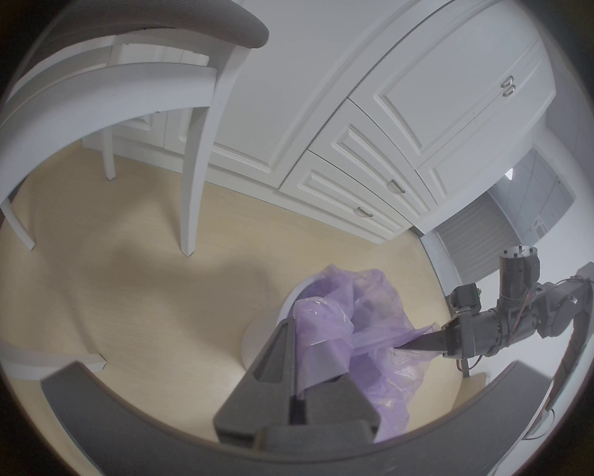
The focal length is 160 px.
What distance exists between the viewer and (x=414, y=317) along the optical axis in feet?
2.755

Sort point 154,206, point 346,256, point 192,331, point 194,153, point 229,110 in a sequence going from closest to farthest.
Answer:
point 194,153, point 192,331, point 229,110, point 154,206, point 346,256

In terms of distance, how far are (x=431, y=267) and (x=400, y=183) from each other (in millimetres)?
1938

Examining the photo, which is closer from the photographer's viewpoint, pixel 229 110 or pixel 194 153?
pixel 194 153

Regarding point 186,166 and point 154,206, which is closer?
point 186,166

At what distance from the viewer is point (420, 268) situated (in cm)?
142.6

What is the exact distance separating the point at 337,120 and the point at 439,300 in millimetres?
2136

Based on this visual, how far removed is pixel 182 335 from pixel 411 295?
1.285m

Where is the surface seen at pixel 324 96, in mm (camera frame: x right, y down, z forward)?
(69, -353, 314)

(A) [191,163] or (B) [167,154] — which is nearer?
(A) [191,163]

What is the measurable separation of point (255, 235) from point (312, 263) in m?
0.227

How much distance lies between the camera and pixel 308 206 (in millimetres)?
656

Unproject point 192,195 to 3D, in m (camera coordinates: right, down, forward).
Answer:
(-0.159, -0.066, 0.213)

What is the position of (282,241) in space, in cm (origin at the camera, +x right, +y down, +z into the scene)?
(-5.1, 1.0, 56.0)

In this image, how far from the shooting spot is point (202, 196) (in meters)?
0.468

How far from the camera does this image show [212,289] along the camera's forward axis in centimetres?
35.1

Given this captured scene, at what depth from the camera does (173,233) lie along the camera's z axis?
35.8 cm

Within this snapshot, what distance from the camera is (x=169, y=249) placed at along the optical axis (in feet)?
1.095

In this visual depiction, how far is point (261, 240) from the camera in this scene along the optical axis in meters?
0.514

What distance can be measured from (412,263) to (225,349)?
1624 millimetres

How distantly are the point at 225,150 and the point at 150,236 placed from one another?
1.038 feet

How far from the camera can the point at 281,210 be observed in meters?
0.643

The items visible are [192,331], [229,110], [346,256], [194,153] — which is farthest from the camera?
[346,256]
